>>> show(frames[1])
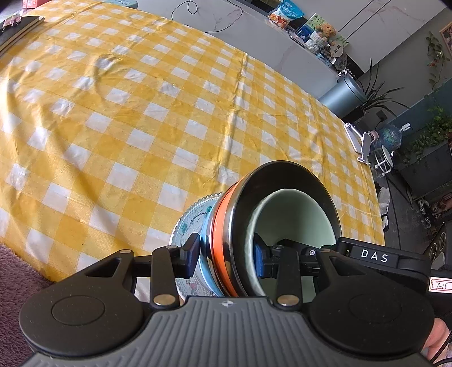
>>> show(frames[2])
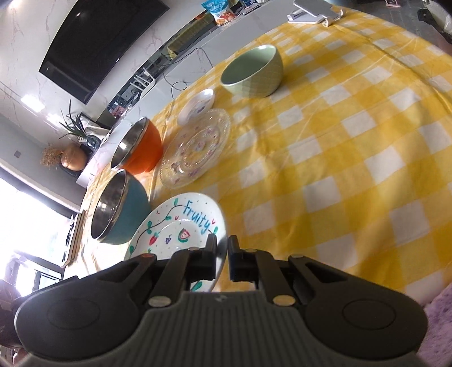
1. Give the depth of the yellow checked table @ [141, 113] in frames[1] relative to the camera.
24.9 centimetres, roughly.
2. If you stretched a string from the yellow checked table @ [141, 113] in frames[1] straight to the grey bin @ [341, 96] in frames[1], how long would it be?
About 150.7 centimetres, straight-line.
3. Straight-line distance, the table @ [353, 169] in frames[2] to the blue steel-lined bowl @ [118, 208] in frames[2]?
They're about 27.2 centimetres apart.
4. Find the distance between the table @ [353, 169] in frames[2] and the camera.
The depth is 15.3 centimetres.
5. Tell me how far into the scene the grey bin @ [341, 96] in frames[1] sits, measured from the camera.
Looks like 126.5 centimetres.
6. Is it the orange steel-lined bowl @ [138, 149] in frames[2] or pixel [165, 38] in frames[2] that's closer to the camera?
The orange steel-lined bowl @ [138, 149] in frames[2], I think.
